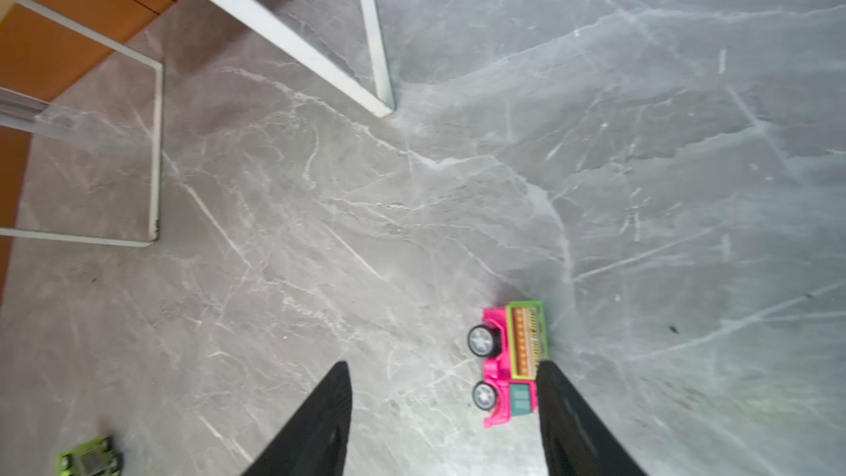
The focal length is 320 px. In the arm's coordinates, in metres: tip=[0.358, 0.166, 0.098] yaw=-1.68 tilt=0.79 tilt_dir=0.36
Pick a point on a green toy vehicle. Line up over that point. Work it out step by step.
Green toy vehicle: pixel (90, 463)
Going straight down, the gripper lands at: (492, 338)
Offset right in the image ~ -0.353 m
Offset up in the image ~ -0.119 m
Image right, in the arm's axes = (cos(yaw), sin(yaw)) = (cos(-1.68), sin(-1.68)) = (-0.109, -0.994)
Image up, in the arm's axes = (-sin(yaw), cos(yaw)) = (0.994, -0.109)
Move = offset right * image right + offset up * image up = -0.353 * (-0.109, -0.994) + (-0.119) * (0.994, -0.109) = (-0.080, 0.364) m
New position = tip + move = (0.358, 0.166) + (-0.080, 0.364) = (0.278, 0.530) m
Length of the move = sqrt((-0.080)**2 + 0.364**2) = 0.373 m
Lined up to begin with (within 0.02 m)? 0.373 >= 0.02, so no
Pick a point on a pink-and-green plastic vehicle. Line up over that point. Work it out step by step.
Pink-and-green plastic vehicle: pixel (509, 337)
Going straight down, the gripper lands at: (492, 338)
Offset right in the image ~ 0.008 m
Offset up in the image ~ 0.001 m
Image right, in the arm's axes = (cos(yaw), sin(yaw)) = (cos(-1.68), sin(-1.68)) = (-0.109, -0.994)
Image up, in the arm's axes = (-sin(yaw), cos(yaw)) = (0.994, -0.109)
Move = offset right * image right + offset up * image up = 0.008 * (-0.109, -0.994) + 0.001 * (0.994, -0.109) = (0.000, -0.008) m
New position = tip + move = (0.358, 0.166) + (0.000, -0.008) = (0.358, 0.158) m
Length of the move = sqrt(0.000**2 + (-0.008)**2) = 0.008 m
Lined up to begin with (within 0.02 m)? 0.008 < 0.02, so yes
